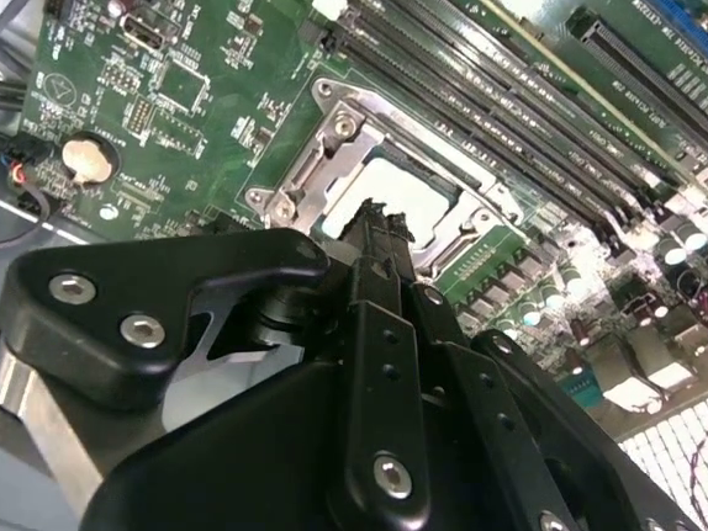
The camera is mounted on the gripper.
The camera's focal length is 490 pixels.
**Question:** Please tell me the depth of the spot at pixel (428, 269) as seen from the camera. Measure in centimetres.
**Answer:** 22.4

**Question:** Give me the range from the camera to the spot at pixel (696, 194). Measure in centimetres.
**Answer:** 18.3

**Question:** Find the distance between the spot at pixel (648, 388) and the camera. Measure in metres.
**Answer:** 0.230

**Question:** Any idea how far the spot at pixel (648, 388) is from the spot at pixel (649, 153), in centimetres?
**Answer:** 11.2

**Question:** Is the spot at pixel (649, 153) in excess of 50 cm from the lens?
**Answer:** no

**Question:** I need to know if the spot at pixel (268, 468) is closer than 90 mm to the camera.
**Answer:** yes

